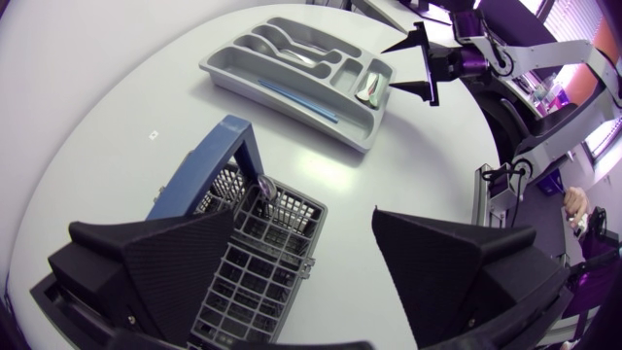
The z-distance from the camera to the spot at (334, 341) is 21.7 cm.
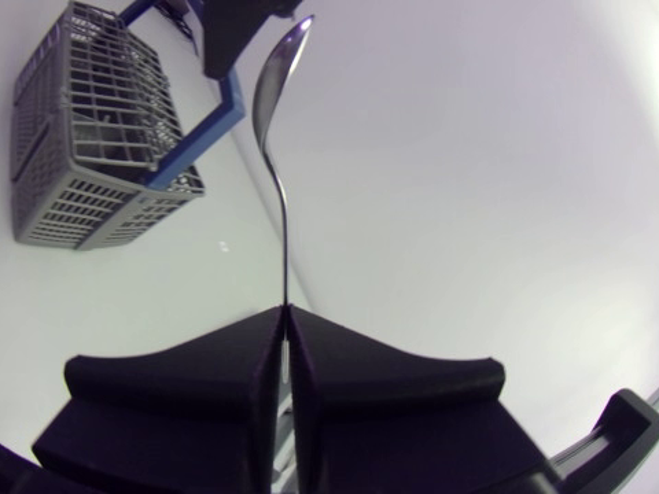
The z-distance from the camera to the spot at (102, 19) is 18.5 cm.
